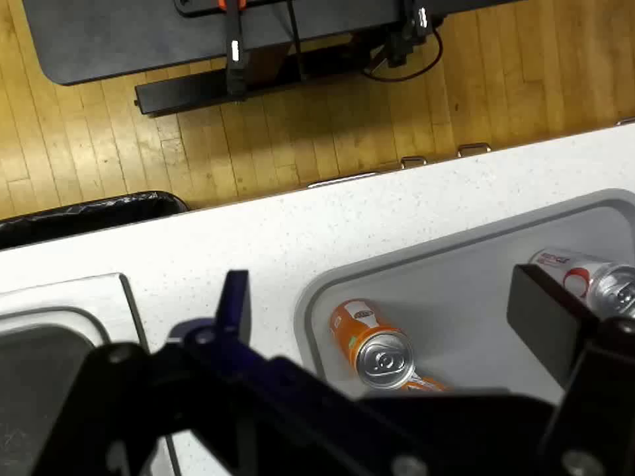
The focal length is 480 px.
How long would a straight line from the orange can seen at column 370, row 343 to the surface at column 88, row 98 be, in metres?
1.136 metres
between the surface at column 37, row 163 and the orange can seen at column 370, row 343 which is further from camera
the surface at column 37, row 163
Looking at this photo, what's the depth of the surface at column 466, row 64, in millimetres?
1401 millimetres
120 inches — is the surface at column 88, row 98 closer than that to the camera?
yes
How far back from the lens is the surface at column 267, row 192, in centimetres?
135.0 centimetres
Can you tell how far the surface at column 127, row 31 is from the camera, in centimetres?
48.6 centimetres
